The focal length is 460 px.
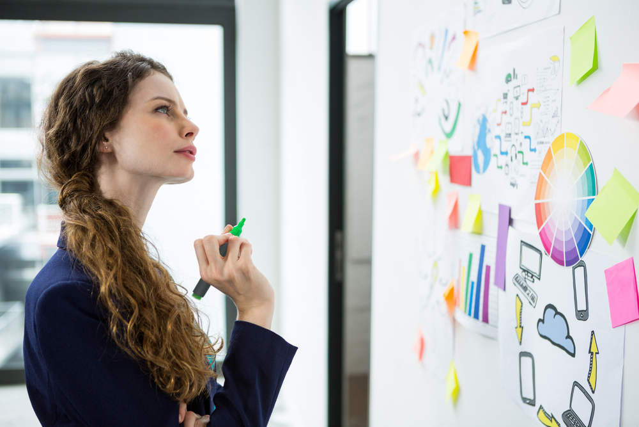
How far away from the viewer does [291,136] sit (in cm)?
247

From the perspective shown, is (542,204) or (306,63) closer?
(542,204)

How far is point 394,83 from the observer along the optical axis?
1.23m

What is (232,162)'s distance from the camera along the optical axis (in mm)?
3062

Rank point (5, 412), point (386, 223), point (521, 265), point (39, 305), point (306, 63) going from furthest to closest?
point (5, 412) > point (306, 63) > point (386, 223) > point (521, 265) > point (39, 305)

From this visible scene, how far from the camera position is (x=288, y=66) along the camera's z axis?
248 centimetres

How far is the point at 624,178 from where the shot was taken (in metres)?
0.54

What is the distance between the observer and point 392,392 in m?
1.28

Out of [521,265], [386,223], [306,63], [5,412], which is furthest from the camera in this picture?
[5,412]

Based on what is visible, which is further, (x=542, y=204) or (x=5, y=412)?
(x=5, y=412)

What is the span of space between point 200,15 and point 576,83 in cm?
276

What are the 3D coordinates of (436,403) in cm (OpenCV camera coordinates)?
(26, 42, 103)

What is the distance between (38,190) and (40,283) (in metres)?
2.74

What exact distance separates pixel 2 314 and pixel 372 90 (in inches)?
107

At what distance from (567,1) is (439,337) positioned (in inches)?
26.7

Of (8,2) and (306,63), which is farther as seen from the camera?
(8,2)

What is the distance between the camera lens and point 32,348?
26.8 inches

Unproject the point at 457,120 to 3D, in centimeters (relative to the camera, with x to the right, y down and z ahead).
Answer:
(28, -19, 92)

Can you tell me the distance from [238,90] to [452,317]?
2.36 m

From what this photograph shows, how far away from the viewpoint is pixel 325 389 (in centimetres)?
199

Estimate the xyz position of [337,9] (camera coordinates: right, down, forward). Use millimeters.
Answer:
(69, -799, 1815)

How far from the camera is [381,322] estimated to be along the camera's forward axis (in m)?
1.37

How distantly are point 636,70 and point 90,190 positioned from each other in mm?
812
